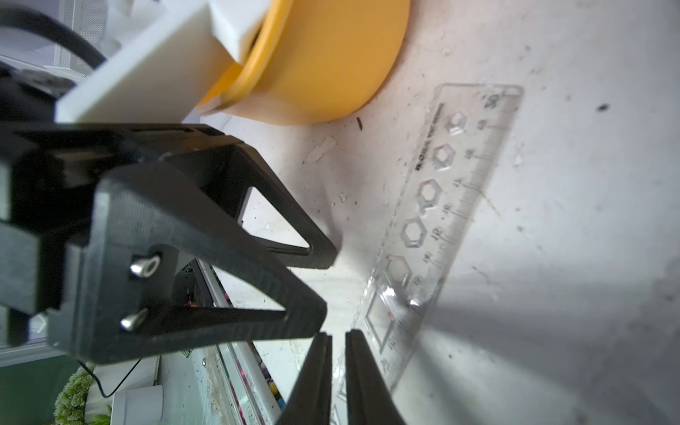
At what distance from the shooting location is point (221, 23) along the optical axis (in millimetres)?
78

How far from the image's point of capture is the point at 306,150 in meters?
0.18

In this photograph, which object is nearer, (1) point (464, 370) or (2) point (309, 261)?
(1) point (464, 370)

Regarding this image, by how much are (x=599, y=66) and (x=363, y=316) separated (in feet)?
0.39

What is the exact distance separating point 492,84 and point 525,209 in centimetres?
4.3

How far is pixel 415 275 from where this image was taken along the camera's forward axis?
0.10m

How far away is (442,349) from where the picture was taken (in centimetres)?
9.1

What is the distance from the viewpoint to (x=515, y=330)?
0.07 meters

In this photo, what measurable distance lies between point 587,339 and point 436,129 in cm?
7.7

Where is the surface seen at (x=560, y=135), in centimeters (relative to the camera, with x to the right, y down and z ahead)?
(6.6, -2.0, 6.9)

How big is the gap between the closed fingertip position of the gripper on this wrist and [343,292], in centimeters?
4.1

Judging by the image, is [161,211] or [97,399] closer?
[161,211]

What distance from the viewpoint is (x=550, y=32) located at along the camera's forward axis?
73 mm

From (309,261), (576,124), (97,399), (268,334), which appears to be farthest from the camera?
(97,399)

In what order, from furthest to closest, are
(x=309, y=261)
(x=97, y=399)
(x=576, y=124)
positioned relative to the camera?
(x=97, y=399) > (x=309, y=261) > (x=576, y=124)

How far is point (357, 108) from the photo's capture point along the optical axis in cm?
12.7

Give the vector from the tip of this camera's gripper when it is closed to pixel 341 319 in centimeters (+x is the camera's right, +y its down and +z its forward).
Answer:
(0.2, 0.8, 3.9)

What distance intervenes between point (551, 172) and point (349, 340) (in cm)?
8.2

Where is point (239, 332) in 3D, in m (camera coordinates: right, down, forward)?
(-0.037, 0.045, 0.092)

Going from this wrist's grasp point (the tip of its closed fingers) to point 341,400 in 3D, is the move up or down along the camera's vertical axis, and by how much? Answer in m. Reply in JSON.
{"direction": "down", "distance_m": 0.046}

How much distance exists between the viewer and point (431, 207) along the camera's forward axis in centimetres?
9.8

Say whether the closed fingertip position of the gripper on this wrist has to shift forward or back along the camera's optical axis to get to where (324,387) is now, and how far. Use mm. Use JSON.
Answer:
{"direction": "back", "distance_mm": 24}

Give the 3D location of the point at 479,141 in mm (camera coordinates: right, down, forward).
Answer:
(52, -22, 86)

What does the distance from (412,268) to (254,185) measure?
9.2 centimetres

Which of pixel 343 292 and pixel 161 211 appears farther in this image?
pixel 343 292

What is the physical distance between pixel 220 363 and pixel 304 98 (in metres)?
0.31

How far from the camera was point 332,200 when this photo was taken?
0.488ft
